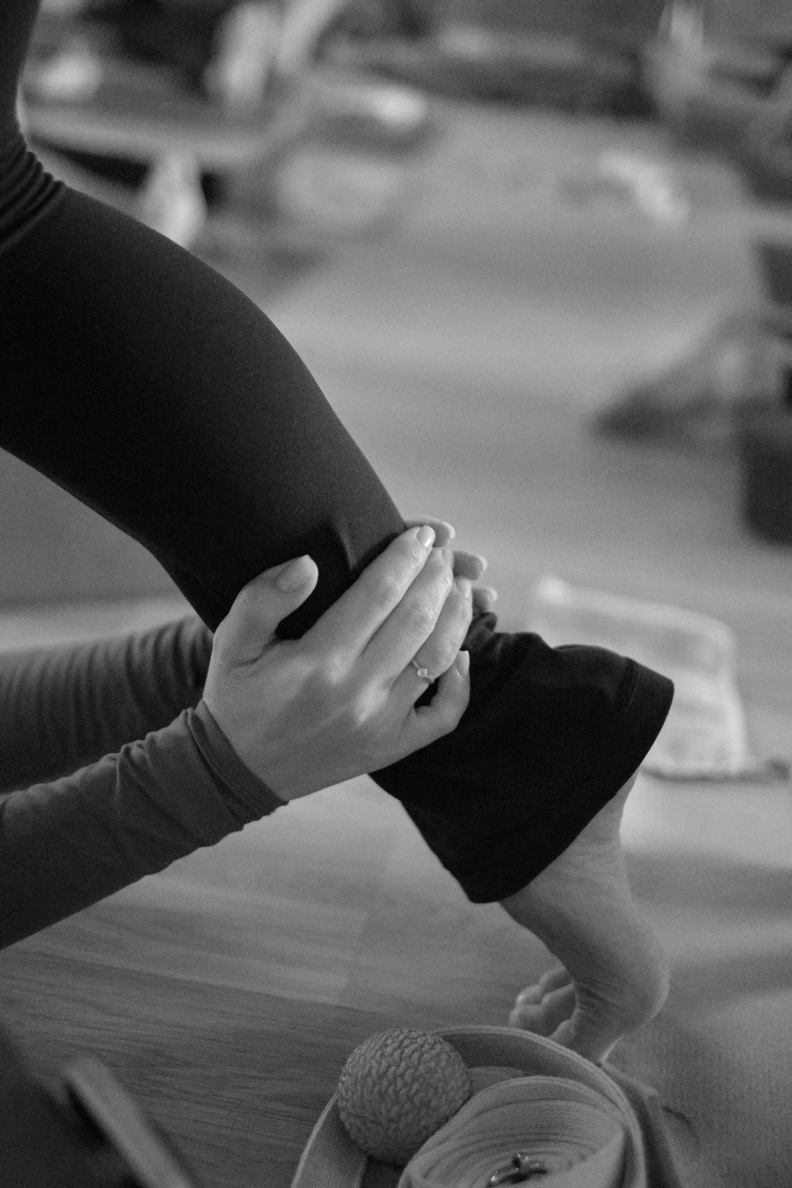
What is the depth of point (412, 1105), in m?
0.717
